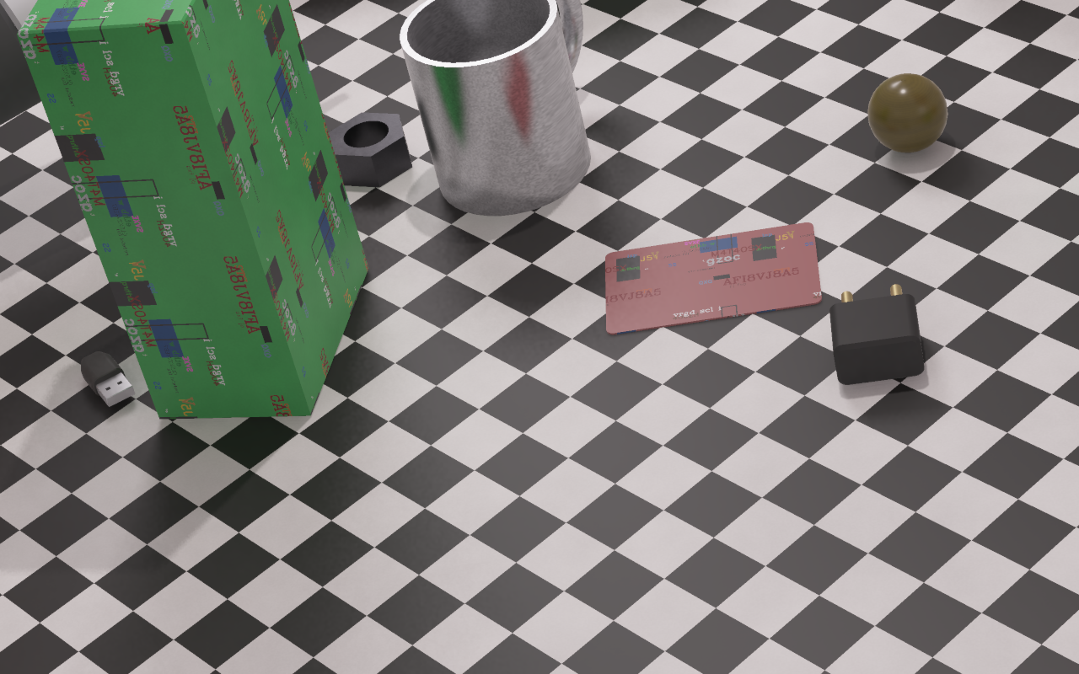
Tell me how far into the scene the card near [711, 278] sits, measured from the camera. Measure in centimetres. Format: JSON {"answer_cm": 109.7}
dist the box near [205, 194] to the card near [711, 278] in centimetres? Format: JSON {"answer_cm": 21.2}
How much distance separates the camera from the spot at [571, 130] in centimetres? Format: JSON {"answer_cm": 115.6}
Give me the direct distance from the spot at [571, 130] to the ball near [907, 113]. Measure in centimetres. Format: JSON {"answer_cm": 14.2}
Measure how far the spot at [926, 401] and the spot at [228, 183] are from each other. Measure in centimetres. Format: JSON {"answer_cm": 27.1}
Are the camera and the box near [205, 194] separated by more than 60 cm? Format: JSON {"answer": true}
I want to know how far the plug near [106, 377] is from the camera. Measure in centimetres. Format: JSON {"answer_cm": 111.4}
